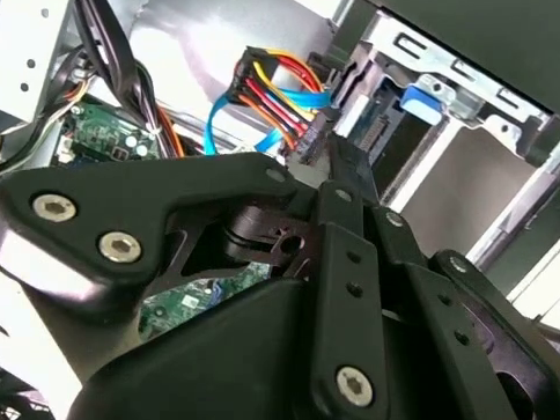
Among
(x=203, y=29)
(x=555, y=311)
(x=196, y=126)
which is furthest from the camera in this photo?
(x=555, y=311)

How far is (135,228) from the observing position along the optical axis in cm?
7.7

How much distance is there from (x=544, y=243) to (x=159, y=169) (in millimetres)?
173

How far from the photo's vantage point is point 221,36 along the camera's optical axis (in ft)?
1.052

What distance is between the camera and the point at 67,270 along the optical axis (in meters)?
0.067

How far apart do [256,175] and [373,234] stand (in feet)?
0.117

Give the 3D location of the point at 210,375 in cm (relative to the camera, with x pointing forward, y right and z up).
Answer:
(6.5, -1.0, -2.3)

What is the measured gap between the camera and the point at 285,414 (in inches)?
2.55

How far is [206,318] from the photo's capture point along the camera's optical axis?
7.4 centimetres

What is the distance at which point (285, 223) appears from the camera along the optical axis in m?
0.116

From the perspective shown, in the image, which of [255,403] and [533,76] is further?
[533,76]

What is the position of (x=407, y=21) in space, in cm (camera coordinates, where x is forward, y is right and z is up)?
(15.6, 4.5, 6.6)

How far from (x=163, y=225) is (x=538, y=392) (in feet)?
0.271

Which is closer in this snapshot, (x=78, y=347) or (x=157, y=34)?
(x=78, y=347)

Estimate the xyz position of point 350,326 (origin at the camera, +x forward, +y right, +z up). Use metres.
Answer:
(0.074, 0.011, -0.019)

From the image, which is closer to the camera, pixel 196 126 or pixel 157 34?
pixel 157 34

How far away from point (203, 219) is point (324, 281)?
3.3cm

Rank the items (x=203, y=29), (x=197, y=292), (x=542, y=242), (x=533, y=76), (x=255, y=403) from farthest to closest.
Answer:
(x=197, y=292) → (x=203, y=29) → (x=542, y=242) → (x=533, y=76) → (x=255, y=403)

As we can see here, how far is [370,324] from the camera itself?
0.077 m

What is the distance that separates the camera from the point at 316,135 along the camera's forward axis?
15.3 centimetres

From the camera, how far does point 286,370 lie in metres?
0.071

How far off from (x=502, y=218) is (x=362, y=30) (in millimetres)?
103

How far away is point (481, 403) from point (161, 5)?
31.6 cm
